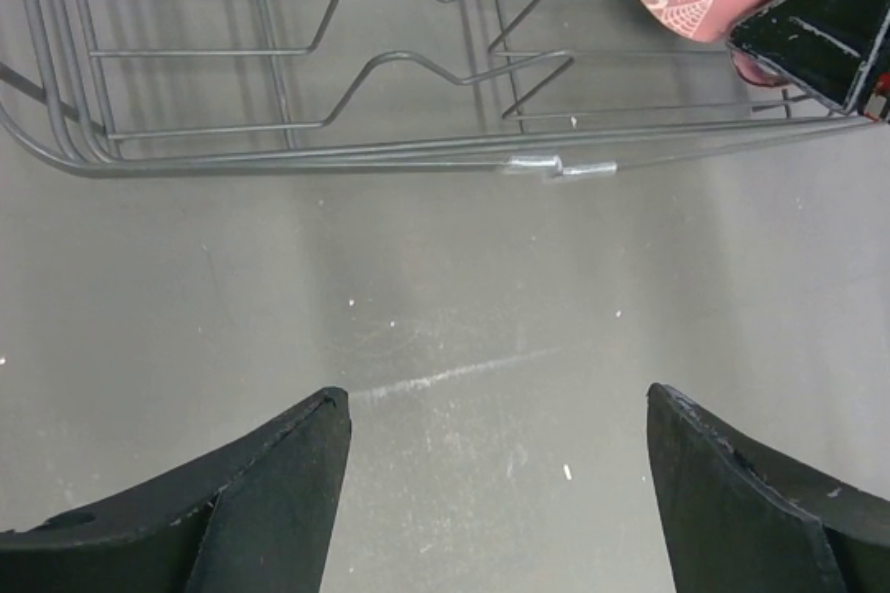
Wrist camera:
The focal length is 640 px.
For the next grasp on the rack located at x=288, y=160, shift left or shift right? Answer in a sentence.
It's left for the rack located at x=288, y=160.

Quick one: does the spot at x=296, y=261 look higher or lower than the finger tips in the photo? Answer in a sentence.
In the photo, the spot at x=296, y=261 appears higher than the finger tips.

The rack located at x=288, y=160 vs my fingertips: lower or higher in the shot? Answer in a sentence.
The rack located at x=288, y=160 is higher in the shot.

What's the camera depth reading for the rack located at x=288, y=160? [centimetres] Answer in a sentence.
The rack located at x=288, y=160 sits about 27.4 cm away.

